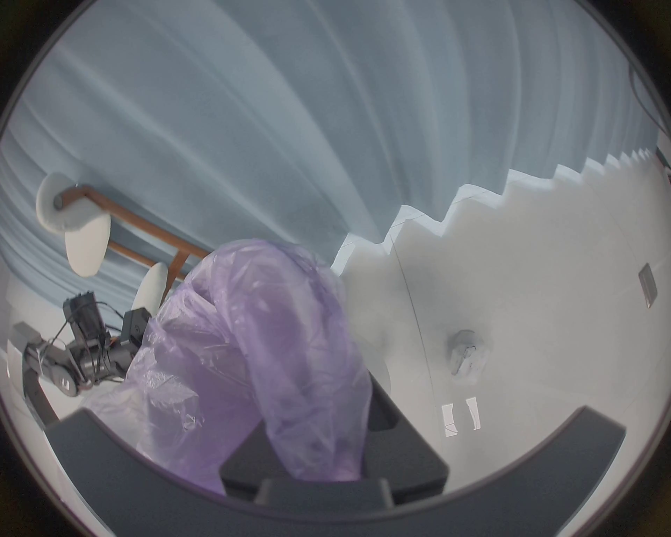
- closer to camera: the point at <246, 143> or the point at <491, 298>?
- The point at <246, 143>
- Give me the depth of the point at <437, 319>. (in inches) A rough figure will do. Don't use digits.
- Sixteen inches
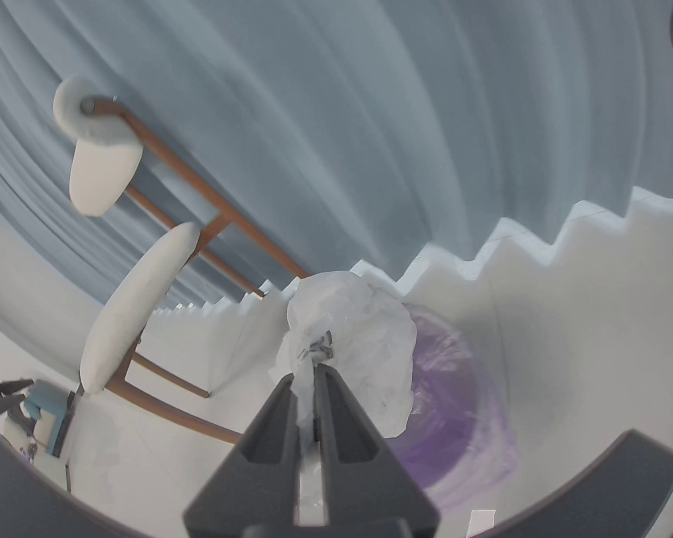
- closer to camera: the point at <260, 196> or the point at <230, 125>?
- The point at <230, 125>
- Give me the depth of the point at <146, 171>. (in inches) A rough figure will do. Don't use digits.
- Eighteen inches
